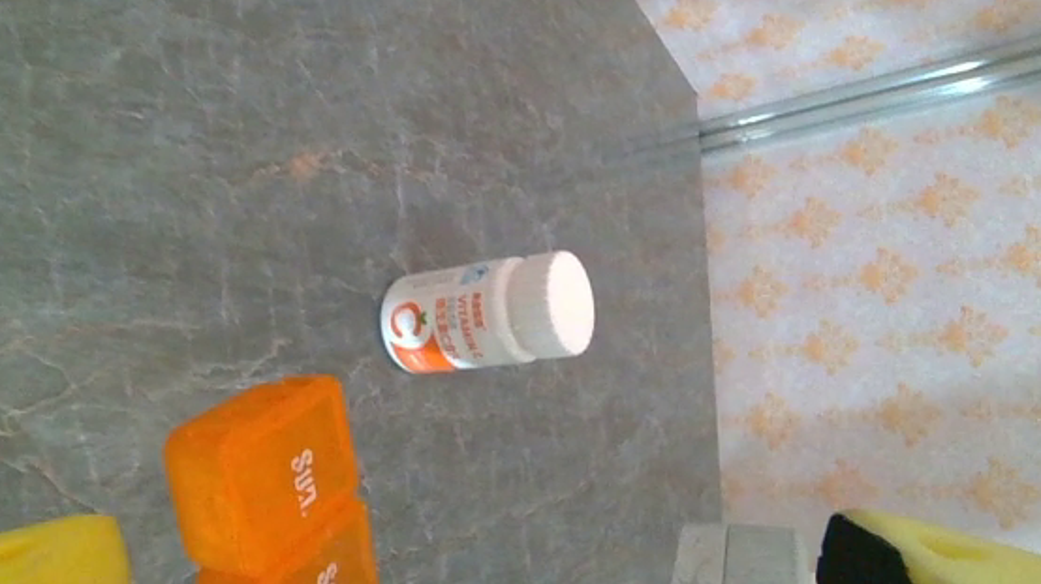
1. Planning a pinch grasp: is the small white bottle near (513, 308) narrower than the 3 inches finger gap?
yes
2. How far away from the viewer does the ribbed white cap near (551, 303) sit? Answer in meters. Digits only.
0.274
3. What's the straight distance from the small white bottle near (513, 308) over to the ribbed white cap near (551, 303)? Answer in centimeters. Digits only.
1.5
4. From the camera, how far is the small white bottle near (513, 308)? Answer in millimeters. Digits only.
280
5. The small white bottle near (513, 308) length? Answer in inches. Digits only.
3.5
